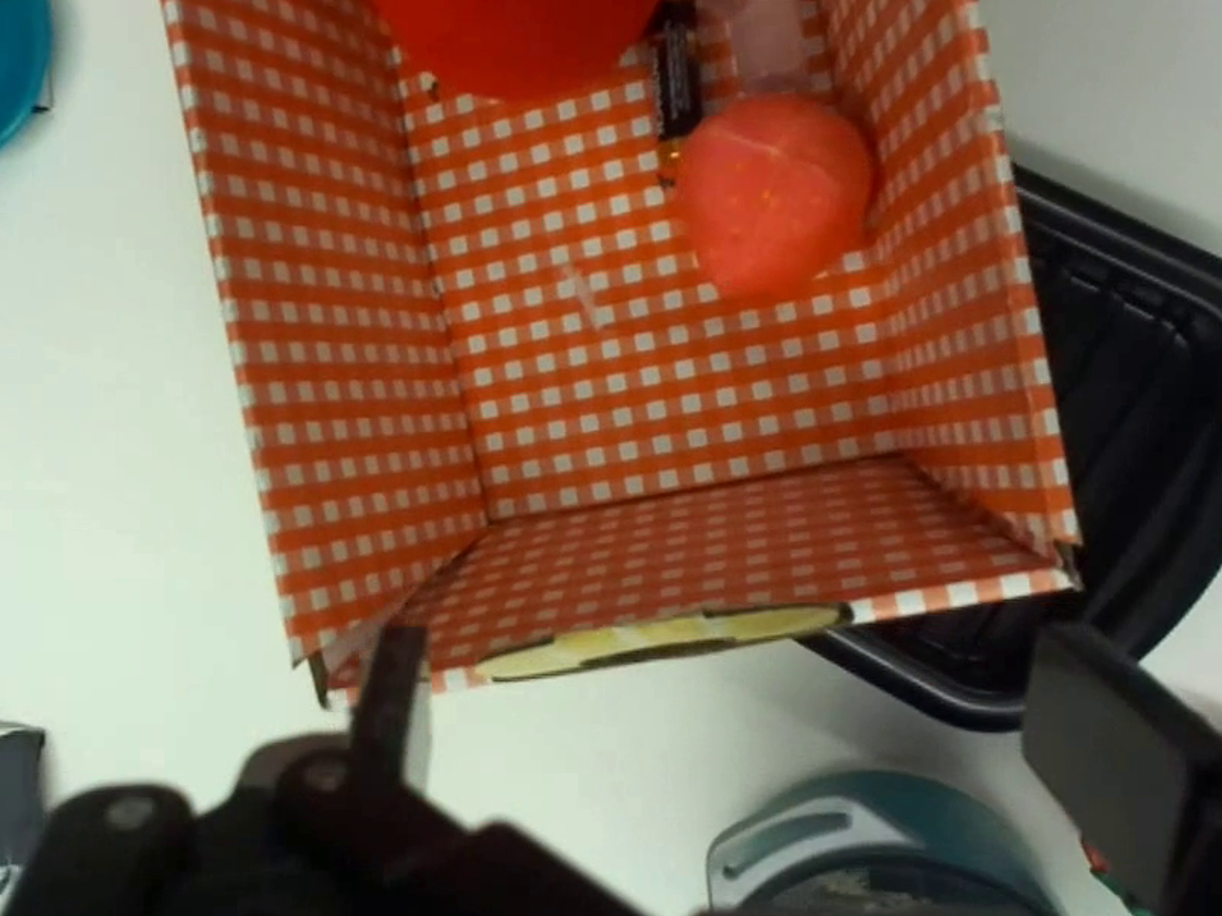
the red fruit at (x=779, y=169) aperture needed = 4.8 centimetres.
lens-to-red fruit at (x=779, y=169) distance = 27.7 centimetres.
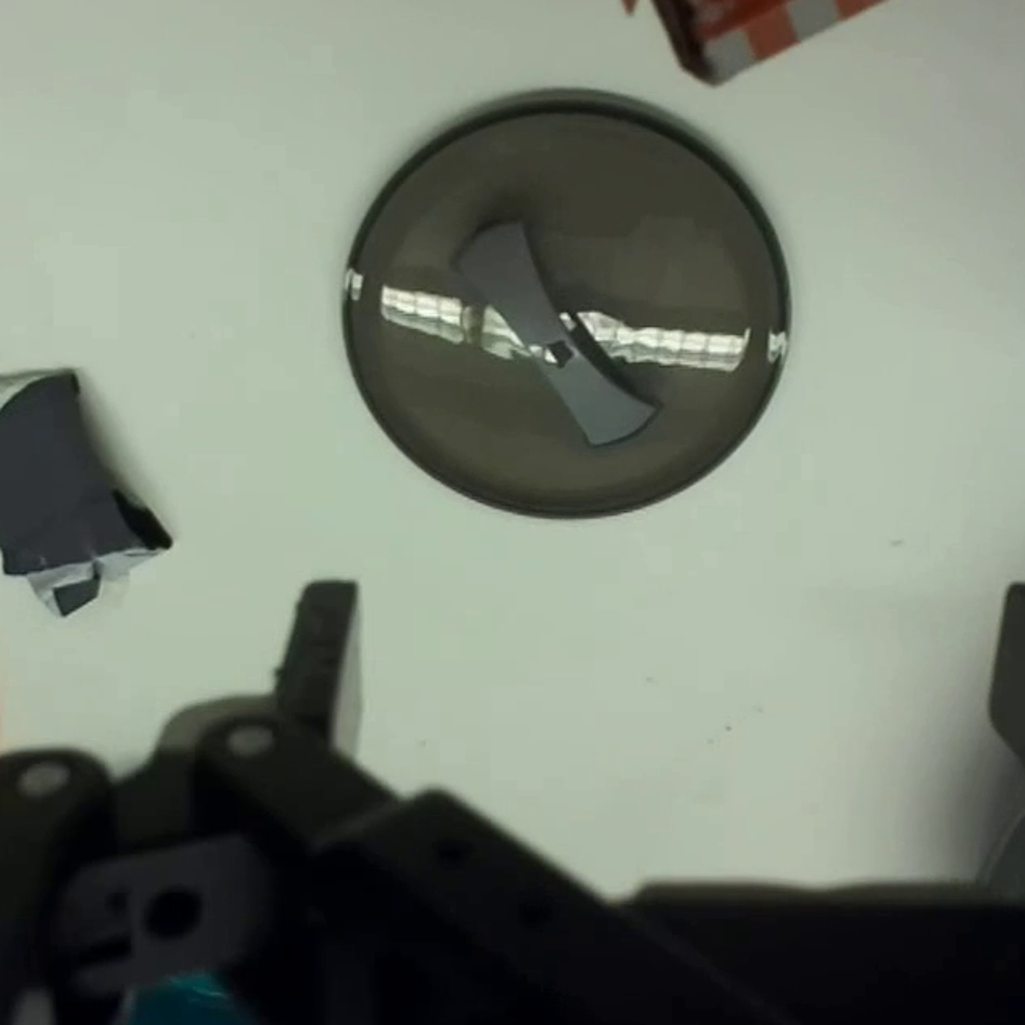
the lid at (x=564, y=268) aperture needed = 11.1 centimetres.
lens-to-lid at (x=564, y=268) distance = 29.3 centimetres.
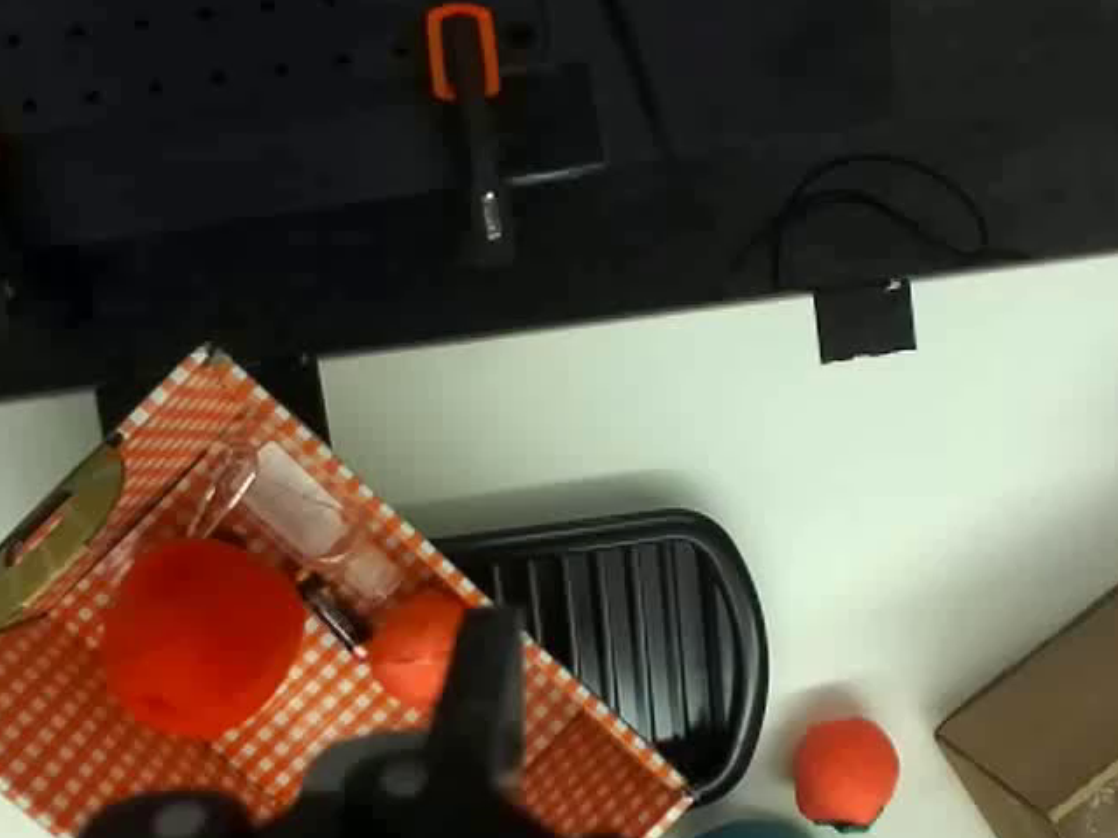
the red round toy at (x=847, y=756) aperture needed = 5.1 centimetres.
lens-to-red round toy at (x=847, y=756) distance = 63.4 centimetres.
